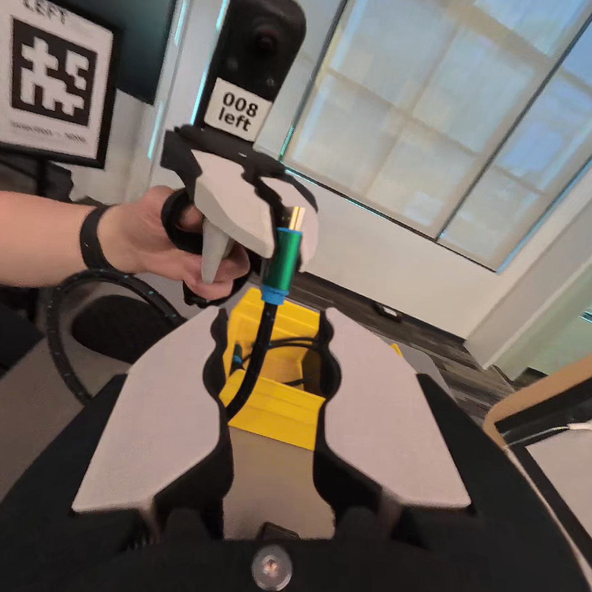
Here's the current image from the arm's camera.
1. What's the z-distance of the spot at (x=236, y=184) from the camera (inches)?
6.6 inches
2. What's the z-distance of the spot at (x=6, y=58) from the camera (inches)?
25.5 inches
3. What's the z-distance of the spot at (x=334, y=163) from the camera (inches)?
113.5 inches
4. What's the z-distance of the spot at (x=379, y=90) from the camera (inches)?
106.1 inches
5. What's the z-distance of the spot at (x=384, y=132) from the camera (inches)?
110.8 inches
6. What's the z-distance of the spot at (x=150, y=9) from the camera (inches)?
45.3 inches
